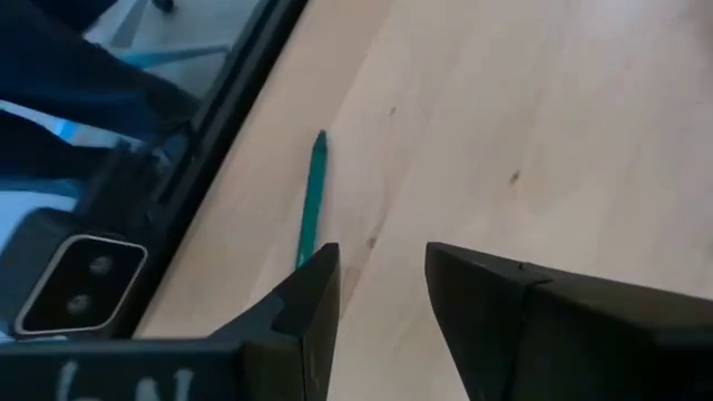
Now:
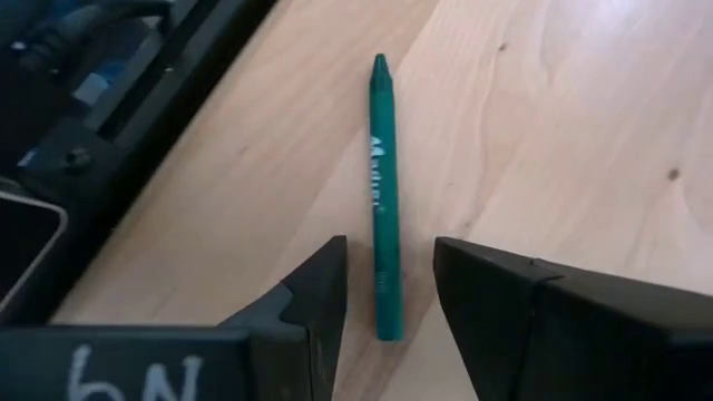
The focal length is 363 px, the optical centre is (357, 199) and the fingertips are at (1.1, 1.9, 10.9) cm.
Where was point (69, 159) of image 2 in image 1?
[145, 218]
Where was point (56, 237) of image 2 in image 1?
[142, 265]
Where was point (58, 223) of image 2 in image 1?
[143, 256]
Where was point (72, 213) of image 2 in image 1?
[149, 250]
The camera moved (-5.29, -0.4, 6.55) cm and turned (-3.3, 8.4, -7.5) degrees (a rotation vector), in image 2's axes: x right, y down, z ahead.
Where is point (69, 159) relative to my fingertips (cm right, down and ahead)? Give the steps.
Same point in image 1: (145, 218)
Lens distortion: small
With the camera's turn undone = (145, 218) rotated by (3.3, -8.4, 7.5) degrees = (67, 163)
Disparity in y = 163 - 159 = 4 px, too small to triangulate
Depth ≈ 10.3 cm
Right of the camera = (x - centre x) · depth / focal length = (69 - 357) · 10.3 / 363 = -8.2 cm
Down from the camera = (y - centre y) · depth / focal length = (159 - 199) · 10.3 / 363 = -1.1 cm
Offset = (right, down, depth) - fingertips = (-8.2, -1.1, 10.3) - (1.1, 1.9, 10.9) = (-9.3, -3.0, -0.6) cm
Would closing now pinch that exact spot? no
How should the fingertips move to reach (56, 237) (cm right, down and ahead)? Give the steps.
Same point in image 1: (142, 265)
Lens distortion: small
With the camera's turn undone = (142, 265) rotated by (3.3, -8.4, 7.5) degrees = (58, 214)
Disparity in y = 214 - 237 = -23 px
Pixels from centre = 214 - 199 = 15 px
Depth = (focal length · move down - pixels from centre · move ahead) / disparity = (363 · (-0.4) - 15 · 6.55) / (-23) = (-145.2 - 98.25) / (-23) = -243.45 / (-23) = 10.6 cm
Right of the camera = (x - centre x) · depth / focal length = (56 - 357) · 10.6 / 363 = -8.8 cm
Down from the camera = (y - centre y) · depth / focal length = (237 - 199) · 10.6 / 363 = 1.1 cm
Offset = (right, down, depth) - fingertips = (-8.8, 1.1, 10.6) - (1.1, 1.9, 10.9) = (-9.9, -0.8, -0.3) cm
Would closing now pinch that exact spot? no
